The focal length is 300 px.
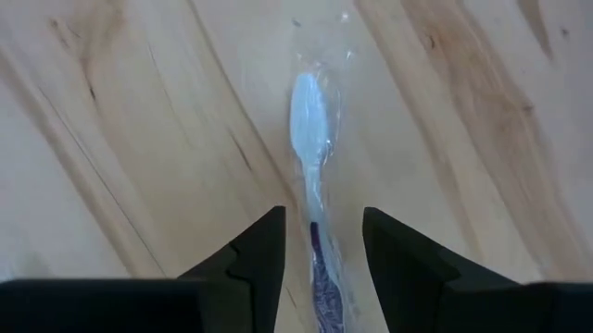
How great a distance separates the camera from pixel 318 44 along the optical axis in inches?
4.76

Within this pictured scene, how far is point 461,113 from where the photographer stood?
12.7 centimetres

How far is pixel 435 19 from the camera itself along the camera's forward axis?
0.125 m

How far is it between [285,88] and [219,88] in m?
0.026

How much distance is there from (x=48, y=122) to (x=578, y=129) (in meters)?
0.220

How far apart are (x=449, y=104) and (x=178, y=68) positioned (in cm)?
11.2

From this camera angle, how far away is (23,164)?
113 mm

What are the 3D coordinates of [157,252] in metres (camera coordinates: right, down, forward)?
(-0.055, 0.034, 0.119)

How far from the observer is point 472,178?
12.8cm

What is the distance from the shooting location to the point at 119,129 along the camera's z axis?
0.380 feet

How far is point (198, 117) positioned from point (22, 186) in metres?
0.071

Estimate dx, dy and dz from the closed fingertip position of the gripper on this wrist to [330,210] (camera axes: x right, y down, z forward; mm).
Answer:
(3, -1, 15)

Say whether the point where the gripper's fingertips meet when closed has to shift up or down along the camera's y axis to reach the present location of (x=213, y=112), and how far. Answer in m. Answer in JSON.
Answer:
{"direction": "up", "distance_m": 0.040}

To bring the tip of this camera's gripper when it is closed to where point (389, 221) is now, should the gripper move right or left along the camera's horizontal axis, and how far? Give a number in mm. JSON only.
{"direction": "right", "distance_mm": 18}

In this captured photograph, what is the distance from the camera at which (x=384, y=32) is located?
4.84 inches

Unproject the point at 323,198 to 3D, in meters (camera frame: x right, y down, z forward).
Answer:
(0.011, 0.013, 0.123)

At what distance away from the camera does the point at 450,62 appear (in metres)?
0.126

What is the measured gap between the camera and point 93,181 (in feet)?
0.379

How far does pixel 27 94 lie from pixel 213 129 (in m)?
0.070

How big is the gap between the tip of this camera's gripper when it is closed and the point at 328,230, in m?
0.016

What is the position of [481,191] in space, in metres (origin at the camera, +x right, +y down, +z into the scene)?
(0.080, 0.010, 0.129)

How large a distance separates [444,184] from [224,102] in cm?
9.8
